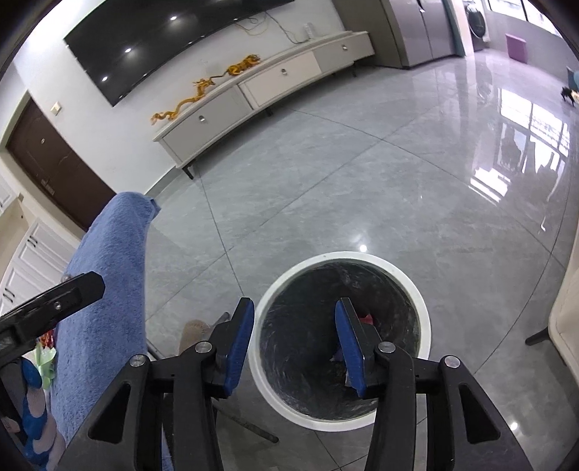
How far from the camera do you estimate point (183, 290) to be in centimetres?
80.6

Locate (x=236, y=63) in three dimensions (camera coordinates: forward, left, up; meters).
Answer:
(1.250, 0.384, 1.232)

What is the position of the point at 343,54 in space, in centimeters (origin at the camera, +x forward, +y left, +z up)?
(126.4, -38.7, 135.7)

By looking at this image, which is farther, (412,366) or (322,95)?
(322,95)

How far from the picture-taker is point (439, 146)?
68.3 cm

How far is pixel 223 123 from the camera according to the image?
1.291 metres

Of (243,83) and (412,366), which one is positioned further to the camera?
(243,83)

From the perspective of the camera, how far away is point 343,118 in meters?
1.061

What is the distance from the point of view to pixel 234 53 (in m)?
1.201

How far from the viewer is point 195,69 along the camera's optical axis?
1164mm

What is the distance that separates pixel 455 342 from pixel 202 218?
107.9 centimetres

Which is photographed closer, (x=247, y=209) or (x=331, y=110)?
(x=247, y=209)

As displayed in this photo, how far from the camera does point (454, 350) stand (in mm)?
342

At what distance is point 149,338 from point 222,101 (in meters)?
1.350

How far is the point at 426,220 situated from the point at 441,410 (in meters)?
0.615

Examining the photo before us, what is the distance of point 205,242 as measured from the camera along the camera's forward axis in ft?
3.013

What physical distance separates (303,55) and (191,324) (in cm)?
166.3

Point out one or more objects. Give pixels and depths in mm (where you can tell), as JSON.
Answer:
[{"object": "long white cabinet", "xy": [260, 91], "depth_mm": 1259}, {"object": "dark wall screen", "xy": [161, 38]}]
